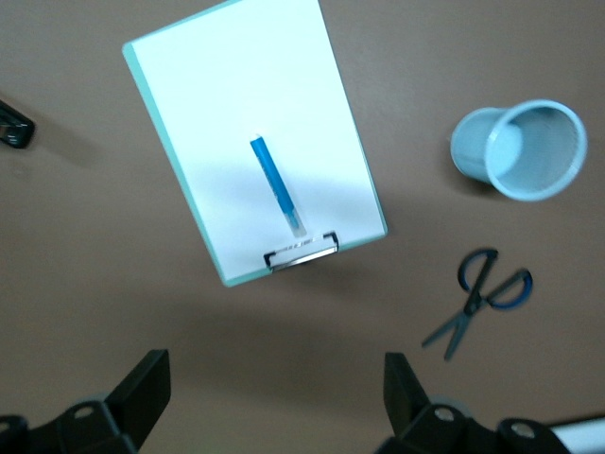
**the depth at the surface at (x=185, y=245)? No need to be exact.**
467 millimetres.

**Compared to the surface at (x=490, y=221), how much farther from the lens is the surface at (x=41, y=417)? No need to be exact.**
97 millimetres.

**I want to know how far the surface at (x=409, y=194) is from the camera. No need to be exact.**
442 millimetres.

